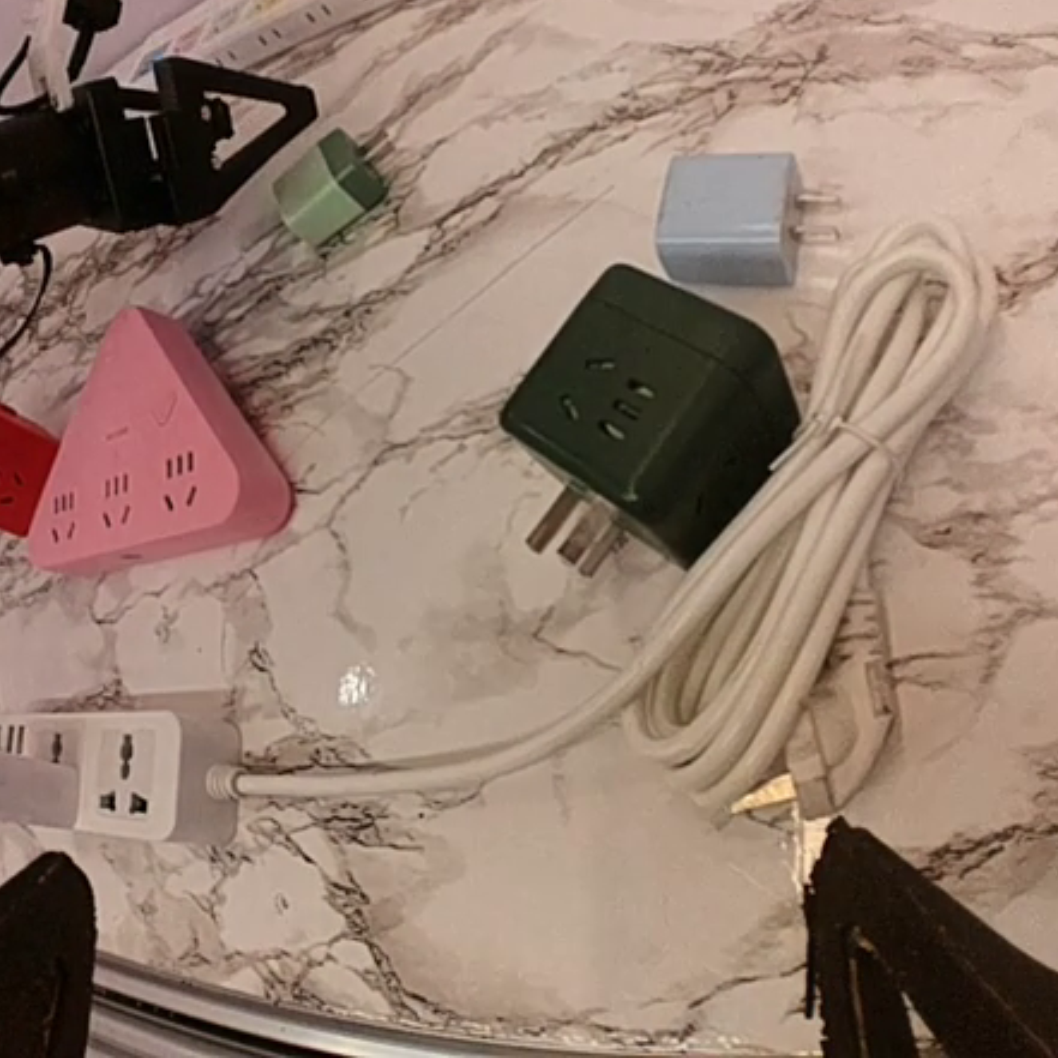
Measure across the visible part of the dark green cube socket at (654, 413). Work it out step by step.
Physical size ≈ 5.9 cm
Edges: (588, 503), (730, 313)
Apparent size = sqrt((730 - 588)^2 + (503 - 313)^2) = 237 px
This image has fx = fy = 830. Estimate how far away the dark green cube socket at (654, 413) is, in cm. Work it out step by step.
Depth = focal length * physical size / apparent size = 830 * 5.9 / 237 = 20.7 cm
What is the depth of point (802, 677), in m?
0.17
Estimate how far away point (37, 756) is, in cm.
31.8
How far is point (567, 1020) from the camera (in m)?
0.20
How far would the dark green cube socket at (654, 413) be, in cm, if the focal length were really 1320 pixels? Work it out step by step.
Depth = focal length * physical size / apparent size = 1320 * 5.9 / 237 = 32.9 cm
